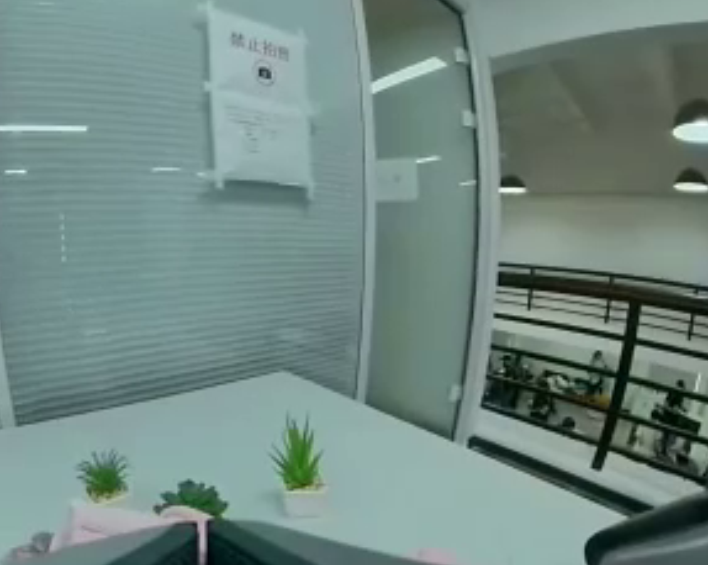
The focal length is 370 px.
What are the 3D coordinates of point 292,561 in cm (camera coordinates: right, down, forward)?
(-1.0, 6.6, 7.5)

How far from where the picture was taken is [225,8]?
86.8 centimetres

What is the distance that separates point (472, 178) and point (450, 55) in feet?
2.064

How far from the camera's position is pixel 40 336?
56.1 cm

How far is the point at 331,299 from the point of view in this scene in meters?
1.203

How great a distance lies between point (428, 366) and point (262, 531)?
2.007 meters

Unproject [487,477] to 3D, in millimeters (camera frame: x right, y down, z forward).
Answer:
(221, 282, 555)

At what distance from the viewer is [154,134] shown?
2.441 feet

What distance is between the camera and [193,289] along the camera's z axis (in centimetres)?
83.7

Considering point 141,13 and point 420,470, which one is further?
point 141,13

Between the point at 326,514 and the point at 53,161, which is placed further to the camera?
the point at 53,161

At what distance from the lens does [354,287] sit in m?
1.277

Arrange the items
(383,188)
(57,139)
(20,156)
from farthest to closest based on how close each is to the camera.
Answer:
(383,188) → (57,139) → (20,156)

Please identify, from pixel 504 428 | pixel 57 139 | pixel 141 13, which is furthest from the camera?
pixel 504 428

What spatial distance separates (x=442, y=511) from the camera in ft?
1.512

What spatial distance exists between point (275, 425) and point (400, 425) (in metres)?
0.239

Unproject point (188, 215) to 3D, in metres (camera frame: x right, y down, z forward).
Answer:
(-0.373, -0.168, 0.820)

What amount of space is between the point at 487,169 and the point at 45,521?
218.0 centimetres

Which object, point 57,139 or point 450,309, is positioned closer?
point 57,139

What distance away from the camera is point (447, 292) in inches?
79.20

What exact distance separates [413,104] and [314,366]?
1.395 m

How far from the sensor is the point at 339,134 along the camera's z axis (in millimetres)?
1189

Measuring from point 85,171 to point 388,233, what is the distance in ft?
4.872
